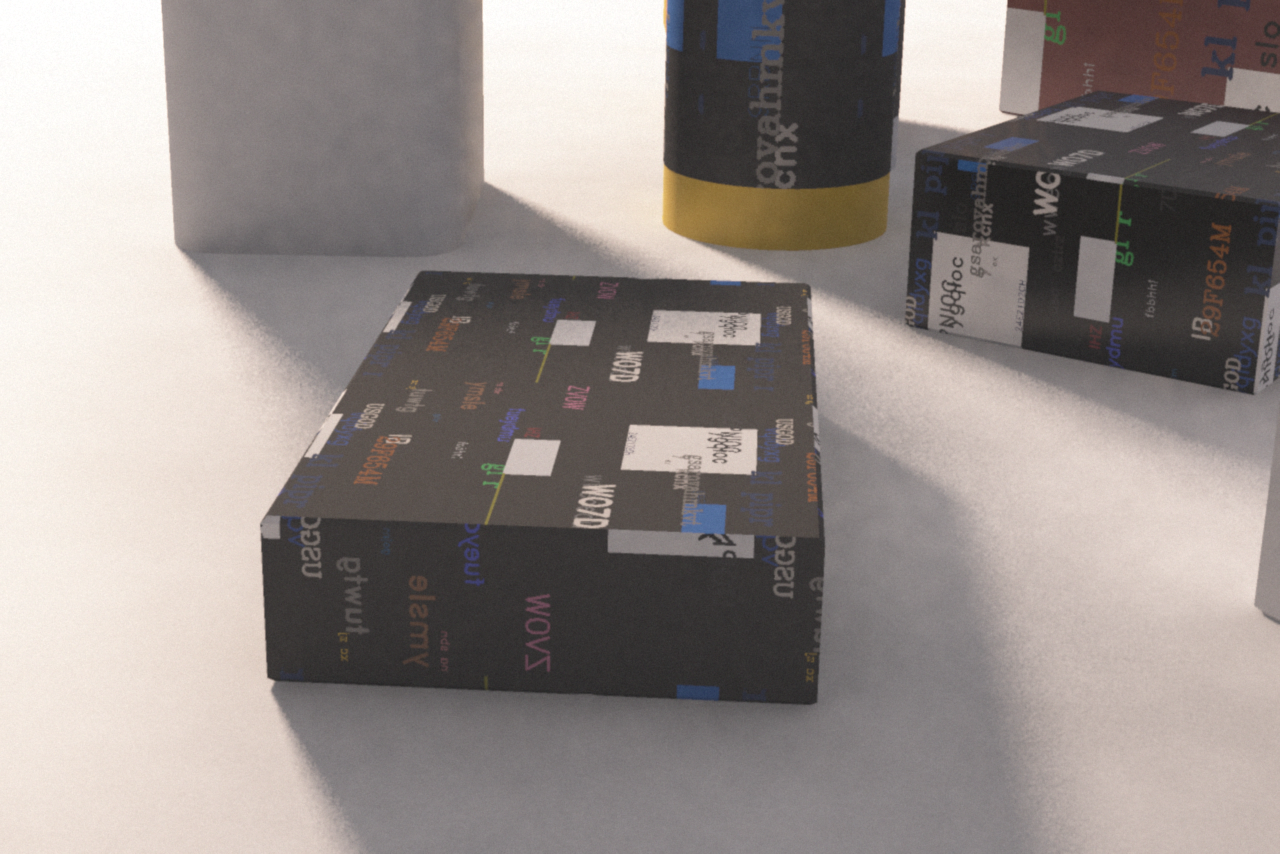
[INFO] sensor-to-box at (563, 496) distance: 275 mm.
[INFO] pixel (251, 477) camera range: 346 mm.
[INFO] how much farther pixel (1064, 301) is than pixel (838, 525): 84 mm.
